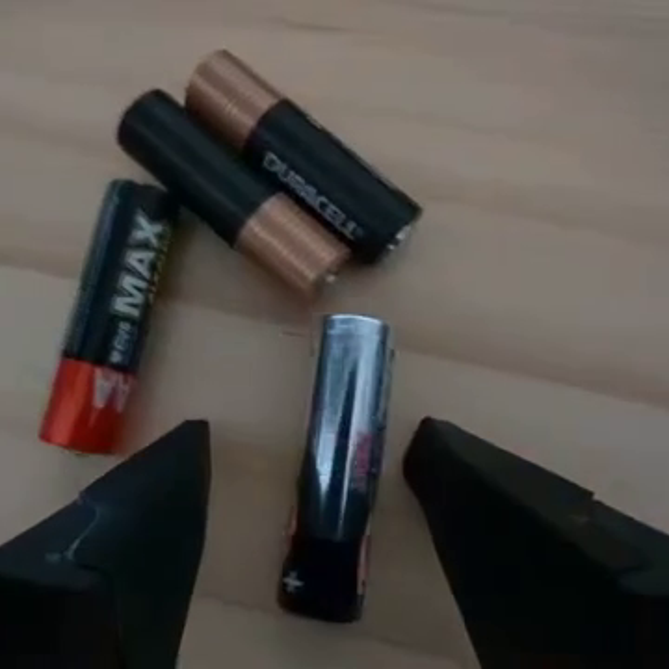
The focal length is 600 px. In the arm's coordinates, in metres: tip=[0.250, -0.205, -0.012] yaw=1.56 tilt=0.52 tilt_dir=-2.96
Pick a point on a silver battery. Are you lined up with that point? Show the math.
Silver battery: pixel (337, 461)
Going straight down, the gripper lands at: (316, 442)
Error right in the image ≈ 0.004 m
Error up in the image ≈ -0.003 m
Image right, in the arm's axes = (cos(yaw), sin(yaw)) = (cos(1.56), sin(1.56)) = (0.011, 1.000)
Image up, in the arm's axes = (-sin(yaw), cos(yaw)) = (-1.000, 0.011)
Move = error right × image right + error up × image up = 0.004 × (0.011, 1.000) + (-0.003) × (-1.000, 0.011) = (0.003, 0.004) m
Goal = tip + move = (0.250, -0.205) + (0.003, 0.004) = (0.253, -0.201) m
Length of the move = √(0.003² + 0.004²) = 0.005 m
Lined up (within 0.02 m)? 0.005 < 0.02, so yes
